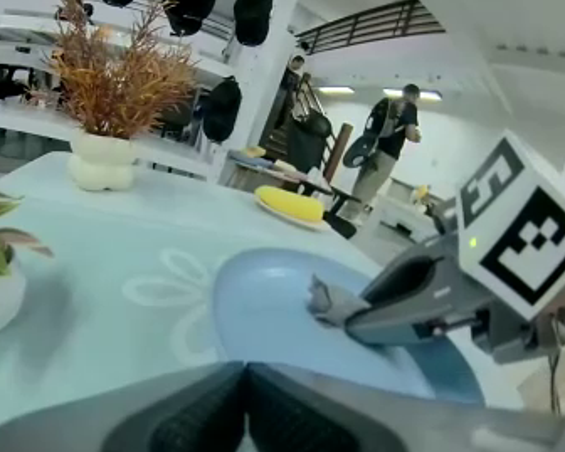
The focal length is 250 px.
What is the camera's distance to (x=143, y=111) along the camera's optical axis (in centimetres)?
29.6

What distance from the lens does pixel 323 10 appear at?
4.48 m

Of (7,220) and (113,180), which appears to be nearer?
(7,220)

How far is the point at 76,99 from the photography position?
0.24 meters

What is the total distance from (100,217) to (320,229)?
0.44m

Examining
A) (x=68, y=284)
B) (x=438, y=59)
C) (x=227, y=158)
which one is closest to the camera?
(x=68, y=284)

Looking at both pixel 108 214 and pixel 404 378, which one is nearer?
pixel 404 378

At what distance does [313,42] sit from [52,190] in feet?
20.82

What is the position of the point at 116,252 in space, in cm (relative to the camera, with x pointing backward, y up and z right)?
(-20.7, -2.5, -15.6)

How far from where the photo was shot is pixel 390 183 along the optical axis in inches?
170.39

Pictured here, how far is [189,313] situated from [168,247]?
10.2cm

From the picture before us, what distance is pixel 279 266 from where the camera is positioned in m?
0.28

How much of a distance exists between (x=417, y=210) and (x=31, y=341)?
1.56 meters

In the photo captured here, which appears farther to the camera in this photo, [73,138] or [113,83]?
[73,138]

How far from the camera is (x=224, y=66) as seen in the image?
0.90m

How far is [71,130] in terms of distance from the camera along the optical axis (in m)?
0.73

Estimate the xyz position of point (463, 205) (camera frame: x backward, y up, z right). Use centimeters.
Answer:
(-16.2, 1.4, 12.5)

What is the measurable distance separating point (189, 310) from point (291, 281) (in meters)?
0.12

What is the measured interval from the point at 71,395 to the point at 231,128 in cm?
102.2

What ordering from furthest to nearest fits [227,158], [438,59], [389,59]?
1. [389,59]
2. [438,59]
3. [227,158]

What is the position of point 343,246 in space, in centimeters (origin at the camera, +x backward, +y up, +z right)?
(-54.1, -4.2, 13.1)

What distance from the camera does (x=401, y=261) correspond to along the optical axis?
9.09 inches

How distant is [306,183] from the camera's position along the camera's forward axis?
143.5 cm
